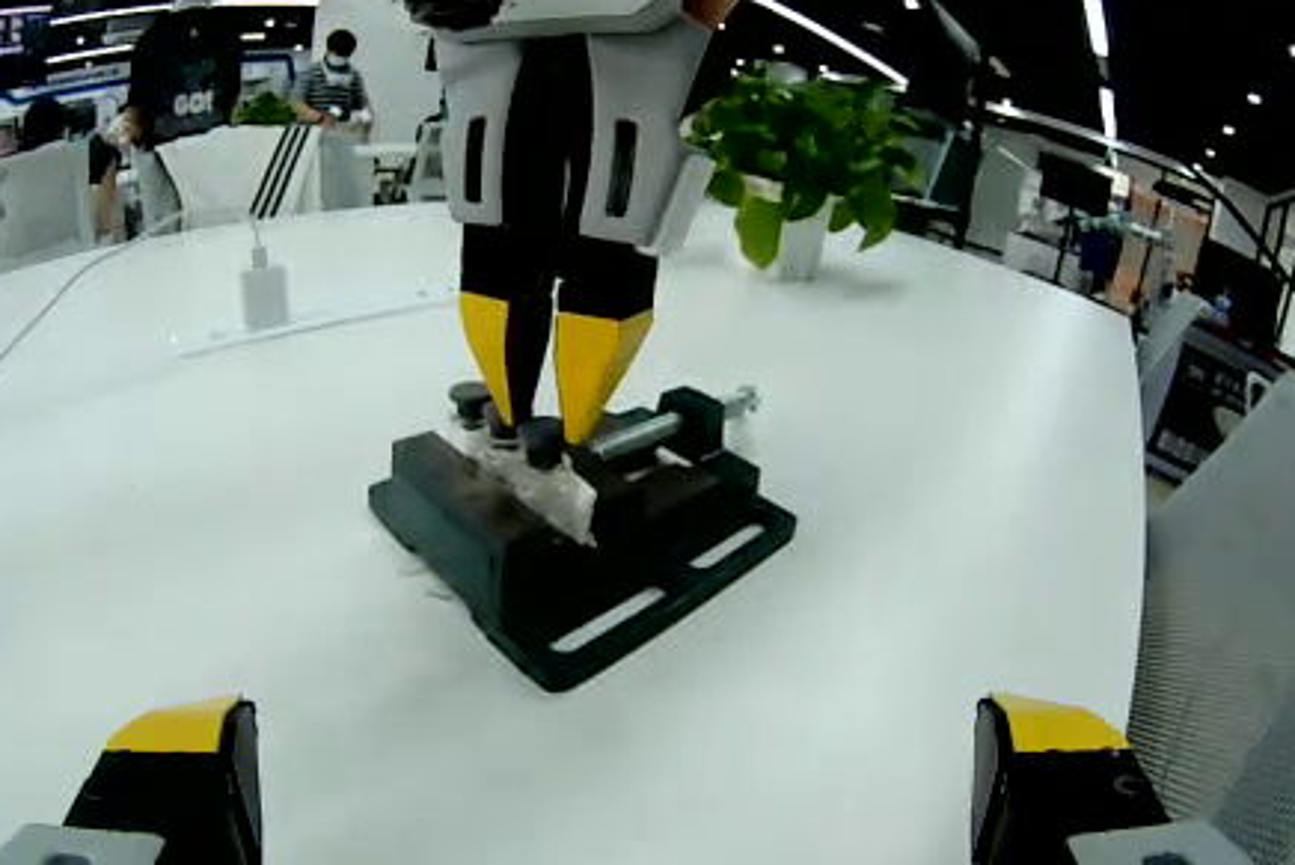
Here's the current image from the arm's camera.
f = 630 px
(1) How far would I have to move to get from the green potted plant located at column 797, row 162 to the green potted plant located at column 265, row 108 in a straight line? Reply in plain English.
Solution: Straight-line distance, the green potted plant located at column 797, row 162 to the green potted plant located at column 265, row 108: 2.838 m.
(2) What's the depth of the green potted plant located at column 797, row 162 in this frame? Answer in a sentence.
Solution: The green potted plant located at column 797, row 162 lies at roughly 0.698 m from the camera.
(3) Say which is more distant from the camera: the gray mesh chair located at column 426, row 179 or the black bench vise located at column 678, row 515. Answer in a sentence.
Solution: From the camera's viewpoint, the farther of the gray mesh chair located at column 426, row 179 and the black bench vise located at column 678, row 515 is the gray mesh chair.
